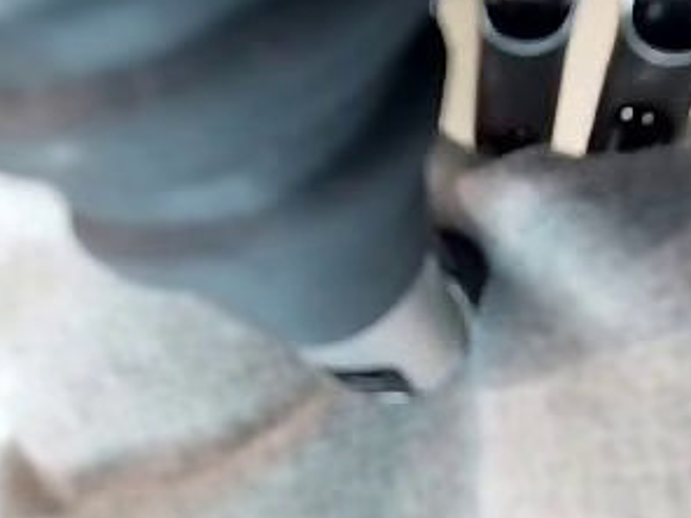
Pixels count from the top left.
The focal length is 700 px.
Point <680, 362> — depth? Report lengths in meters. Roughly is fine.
It's 0.09m away.
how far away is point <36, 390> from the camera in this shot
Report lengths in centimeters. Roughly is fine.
Its depth is about 11cm.
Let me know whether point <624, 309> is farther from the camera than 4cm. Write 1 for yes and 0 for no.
1
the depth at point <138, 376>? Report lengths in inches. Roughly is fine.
The depth is 4in.
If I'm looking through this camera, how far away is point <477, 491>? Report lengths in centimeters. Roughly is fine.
10cm, roughly.
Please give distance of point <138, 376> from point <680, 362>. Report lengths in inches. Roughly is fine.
That's roughly 3in.
